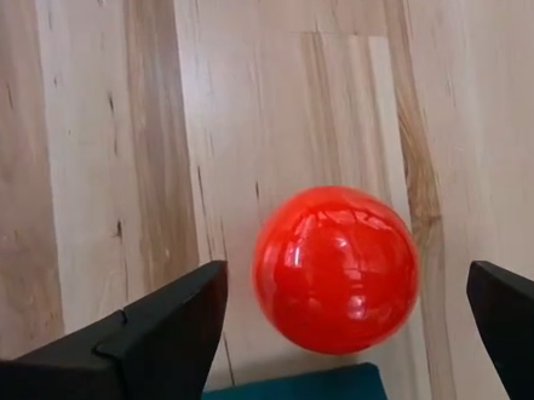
**Question:** Relative move from jaws to the red ball in m? Use a full sentence.
**Answer:** The gripper-frame move from the fingertips to the red ball is 0.006 meters to the left, 0.009 meters down and 0.012 meters forward.

